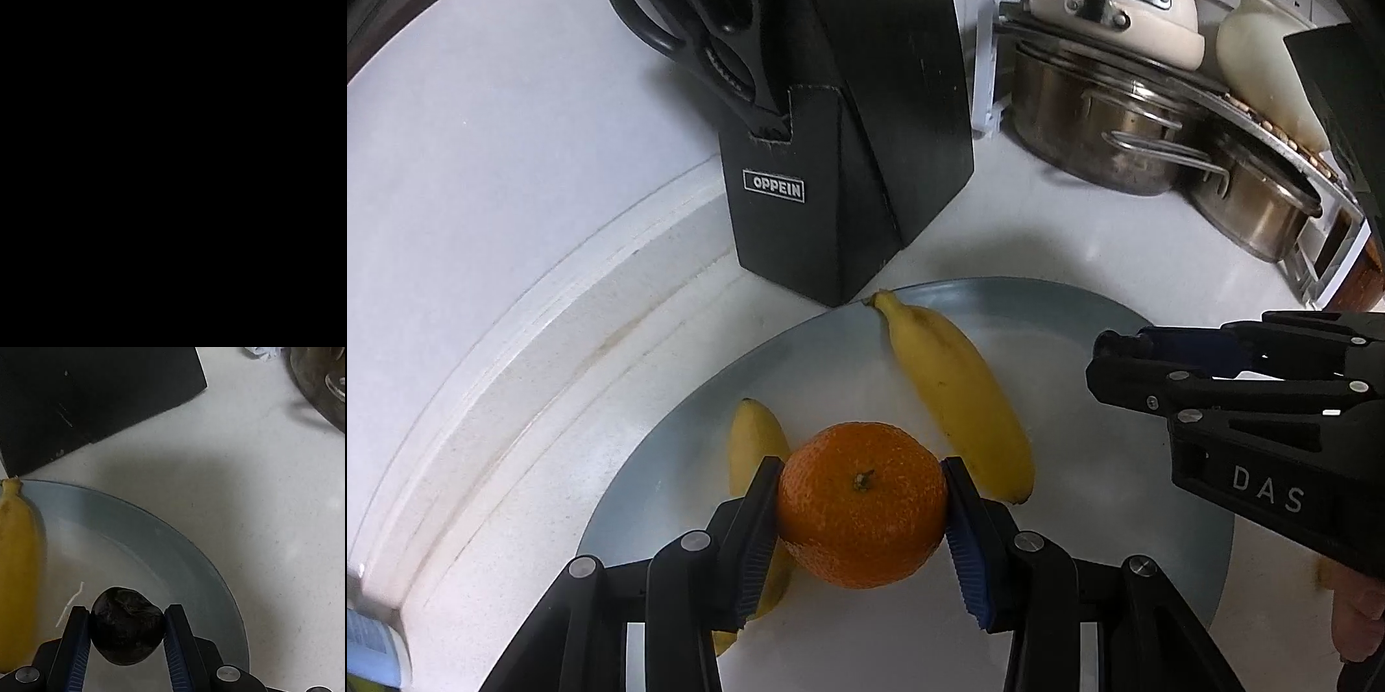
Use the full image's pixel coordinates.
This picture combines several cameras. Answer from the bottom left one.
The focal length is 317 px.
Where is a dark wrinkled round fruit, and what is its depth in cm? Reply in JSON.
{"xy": [127, 625], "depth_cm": 10.7}
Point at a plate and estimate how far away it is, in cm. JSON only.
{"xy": [199, 589], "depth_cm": 14.4}
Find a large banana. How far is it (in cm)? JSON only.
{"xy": [12, 579], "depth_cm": 14.7}
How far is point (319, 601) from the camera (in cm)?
15.4
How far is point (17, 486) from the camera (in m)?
0.178
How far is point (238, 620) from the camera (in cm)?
12.9
